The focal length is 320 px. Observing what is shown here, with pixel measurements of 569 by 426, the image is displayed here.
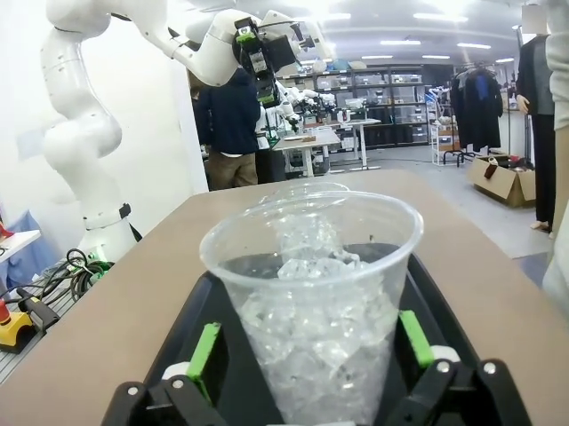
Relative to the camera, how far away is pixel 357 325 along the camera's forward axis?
0.386 feet

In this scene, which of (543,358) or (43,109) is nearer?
(543,358)

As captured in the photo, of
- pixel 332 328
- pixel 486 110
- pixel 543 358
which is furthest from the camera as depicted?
pixel 486 110

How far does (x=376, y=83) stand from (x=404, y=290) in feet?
18.896

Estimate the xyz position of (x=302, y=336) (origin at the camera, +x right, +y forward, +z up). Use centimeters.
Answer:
(1.0, 11.9, -4.4)

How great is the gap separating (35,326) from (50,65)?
0.590m

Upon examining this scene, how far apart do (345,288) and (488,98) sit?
4433mm

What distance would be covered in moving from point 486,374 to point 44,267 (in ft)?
8.172

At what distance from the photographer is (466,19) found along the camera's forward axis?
4.122 m

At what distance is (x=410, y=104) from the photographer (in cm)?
528.1

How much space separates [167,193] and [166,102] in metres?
0.553

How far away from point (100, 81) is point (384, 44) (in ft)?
16.369

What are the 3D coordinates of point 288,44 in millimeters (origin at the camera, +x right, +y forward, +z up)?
(18, 499, 306)

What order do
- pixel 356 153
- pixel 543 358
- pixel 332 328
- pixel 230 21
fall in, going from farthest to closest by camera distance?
pixel 356 153 → pixel 230 21 → pixel 543 358 → pixel 332 328

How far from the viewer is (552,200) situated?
1.745 meters

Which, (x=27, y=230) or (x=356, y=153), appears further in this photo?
(x=356, y=153)

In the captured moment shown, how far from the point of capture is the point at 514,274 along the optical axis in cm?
27.1

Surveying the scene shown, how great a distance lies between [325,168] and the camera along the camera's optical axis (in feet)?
13.369

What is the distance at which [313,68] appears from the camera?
5216 mm

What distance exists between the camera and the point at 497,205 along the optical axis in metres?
2.640

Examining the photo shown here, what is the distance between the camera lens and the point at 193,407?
0.286 ft

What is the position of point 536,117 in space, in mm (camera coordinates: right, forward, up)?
(1819, 1669, 745)

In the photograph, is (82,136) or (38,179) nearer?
(82,136)
